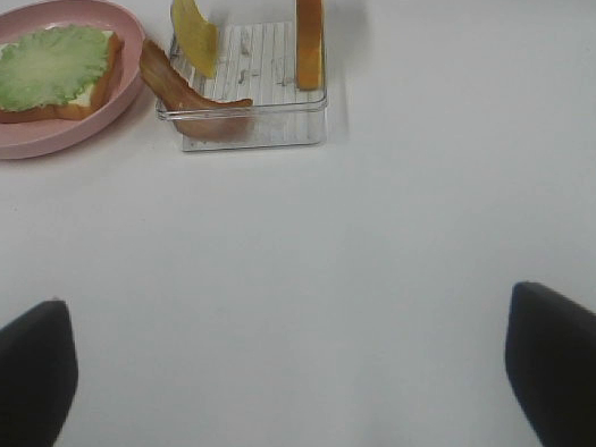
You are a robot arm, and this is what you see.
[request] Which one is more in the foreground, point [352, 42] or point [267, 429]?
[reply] Point [267, 429]
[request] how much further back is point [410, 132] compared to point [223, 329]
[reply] 86 mm
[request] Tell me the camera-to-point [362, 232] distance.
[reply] 409 mm
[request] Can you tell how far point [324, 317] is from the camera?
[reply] 373 mm
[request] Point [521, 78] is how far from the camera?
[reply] 485 mm
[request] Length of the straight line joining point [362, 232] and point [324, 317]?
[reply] 71 mm
